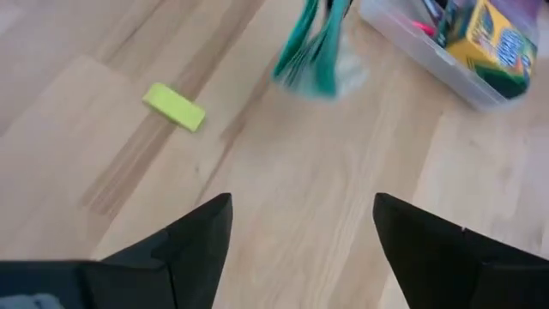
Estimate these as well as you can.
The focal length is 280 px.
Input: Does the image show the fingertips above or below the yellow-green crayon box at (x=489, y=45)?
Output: Below
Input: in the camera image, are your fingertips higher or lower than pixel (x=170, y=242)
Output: Higher
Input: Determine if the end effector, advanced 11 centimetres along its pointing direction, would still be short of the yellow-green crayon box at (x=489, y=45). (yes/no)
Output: Yes
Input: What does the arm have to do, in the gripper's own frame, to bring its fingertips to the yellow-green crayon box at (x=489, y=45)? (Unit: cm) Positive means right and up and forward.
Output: [21.7, 6.2, 22.1]
